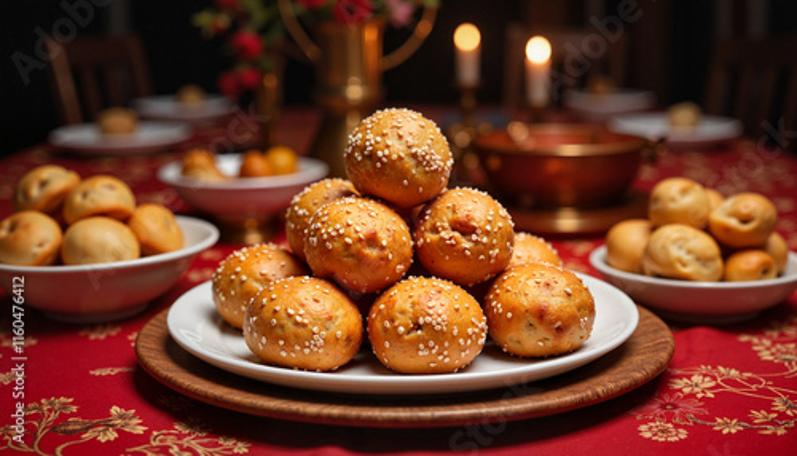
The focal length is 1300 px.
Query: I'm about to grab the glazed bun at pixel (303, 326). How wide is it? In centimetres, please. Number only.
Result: 6.9
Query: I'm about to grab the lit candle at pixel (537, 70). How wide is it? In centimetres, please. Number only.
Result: 2.1
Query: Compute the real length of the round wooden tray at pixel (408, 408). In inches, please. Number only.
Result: 11.3
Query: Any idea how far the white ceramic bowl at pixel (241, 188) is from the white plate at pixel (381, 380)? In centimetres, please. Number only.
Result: 40.9
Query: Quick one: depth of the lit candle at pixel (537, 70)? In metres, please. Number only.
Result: 1.250
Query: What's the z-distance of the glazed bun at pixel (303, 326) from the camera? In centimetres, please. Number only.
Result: 75.3
